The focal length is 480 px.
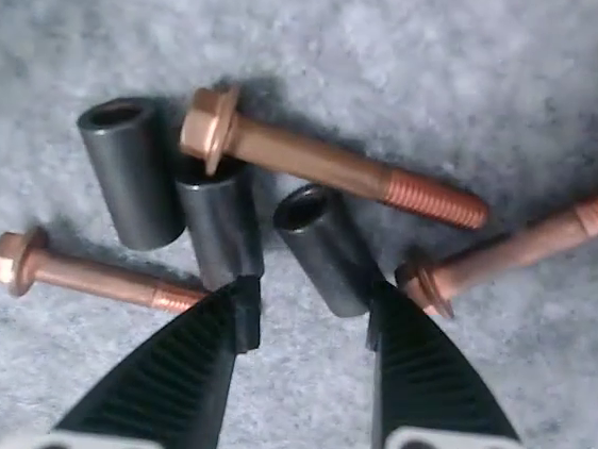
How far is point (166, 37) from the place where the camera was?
107 millimetres

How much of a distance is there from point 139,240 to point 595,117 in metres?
0.111

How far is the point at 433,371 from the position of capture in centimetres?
9.3

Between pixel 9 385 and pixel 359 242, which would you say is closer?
pixel 359 242

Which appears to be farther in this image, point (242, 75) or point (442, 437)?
point (242, 75)

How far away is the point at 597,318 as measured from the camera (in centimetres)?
14.2

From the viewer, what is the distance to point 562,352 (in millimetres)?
151

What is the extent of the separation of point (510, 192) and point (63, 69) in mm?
113

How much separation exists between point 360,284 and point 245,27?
6.8 centimetres

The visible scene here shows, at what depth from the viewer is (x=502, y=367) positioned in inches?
6.24

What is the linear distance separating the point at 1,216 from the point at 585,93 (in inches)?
6.22

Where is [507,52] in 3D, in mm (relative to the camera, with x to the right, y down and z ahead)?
(44, -36, 101)

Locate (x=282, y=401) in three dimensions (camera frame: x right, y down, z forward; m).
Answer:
(-0.006, 0.067, 0.183)

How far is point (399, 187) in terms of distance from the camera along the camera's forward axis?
114 mm

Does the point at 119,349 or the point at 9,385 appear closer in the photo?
the point at 119,349

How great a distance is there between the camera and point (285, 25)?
0.103 meters

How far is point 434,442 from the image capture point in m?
0.075
